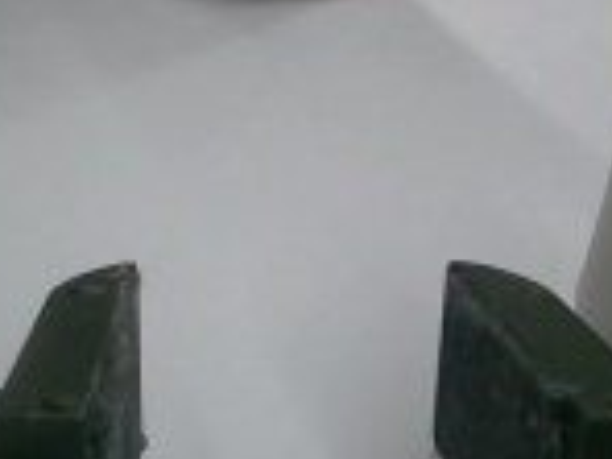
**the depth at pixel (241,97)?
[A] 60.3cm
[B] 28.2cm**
B

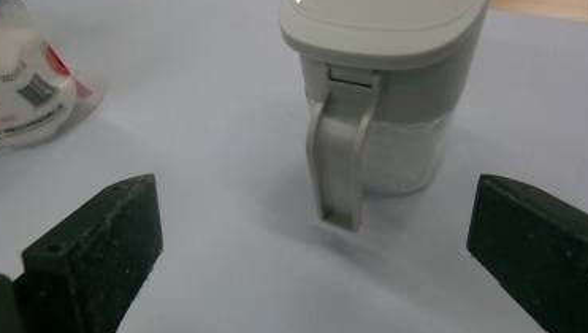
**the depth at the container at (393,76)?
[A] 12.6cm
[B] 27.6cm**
A

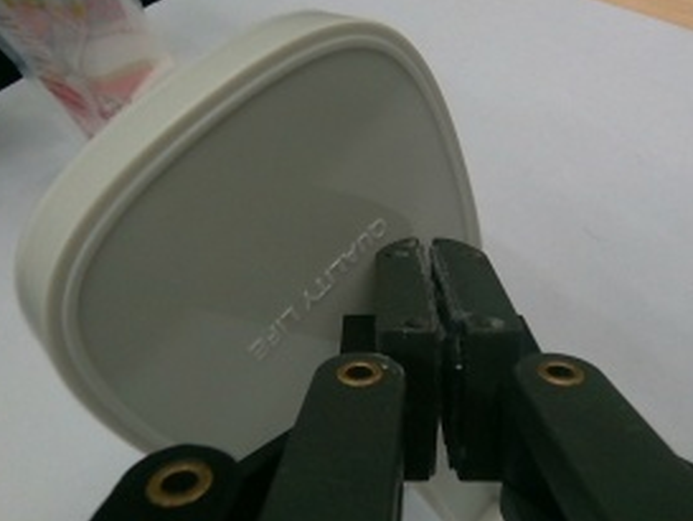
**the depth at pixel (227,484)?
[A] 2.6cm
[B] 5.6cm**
B

